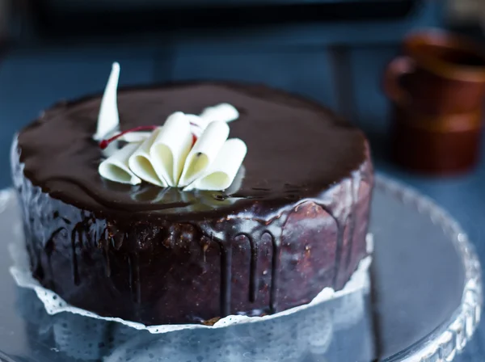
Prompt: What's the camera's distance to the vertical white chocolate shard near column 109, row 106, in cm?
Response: 71.4 centimeters

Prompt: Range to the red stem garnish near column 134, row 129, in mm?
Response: 699 millimeters

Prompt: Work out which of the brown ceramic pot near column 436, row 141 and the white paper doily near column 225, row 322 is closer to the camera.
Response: the white paper doily

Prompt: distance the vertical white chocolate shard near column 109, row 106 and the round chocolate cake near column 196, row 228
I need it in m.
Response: 0.134 meters

